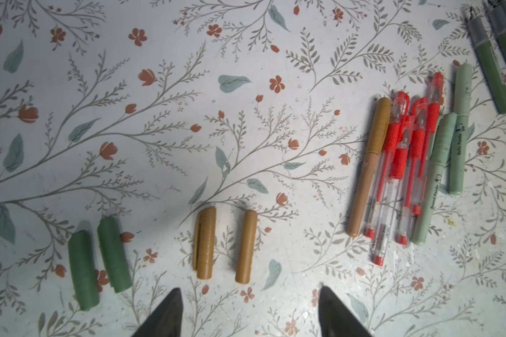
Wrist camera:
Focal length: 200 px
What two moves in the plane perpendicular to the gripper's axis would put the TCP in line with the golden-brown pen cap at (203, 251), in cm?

It's 3.8 cm left and 4.0 cm down.

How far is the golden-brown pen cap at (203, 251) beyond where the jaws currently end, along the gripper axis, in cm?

About 6.8 cm.

